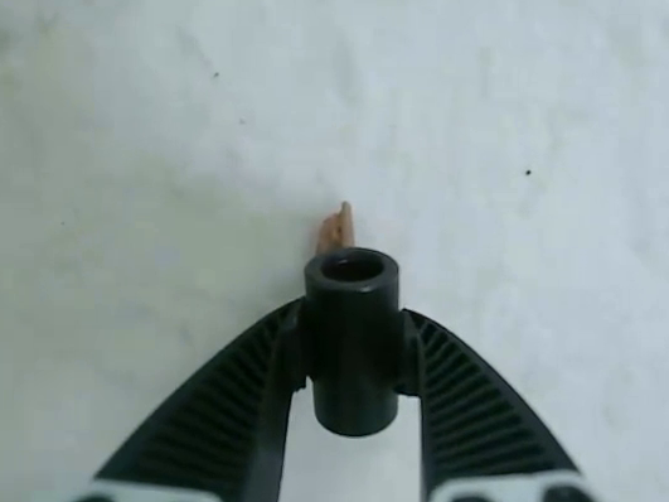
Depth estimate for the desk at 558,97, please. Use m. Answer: 0.129 m
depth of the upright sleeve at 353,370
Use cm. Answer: 11.5 cm
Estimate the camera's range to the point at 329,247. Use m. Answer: 0.130 m
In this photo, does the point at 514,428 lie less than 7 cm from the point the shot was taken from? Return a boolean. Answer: false
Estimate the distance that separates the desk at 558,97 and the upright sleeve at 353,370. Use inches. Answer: 3.1 in
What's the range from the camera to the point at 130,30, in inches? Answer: 4.9 in
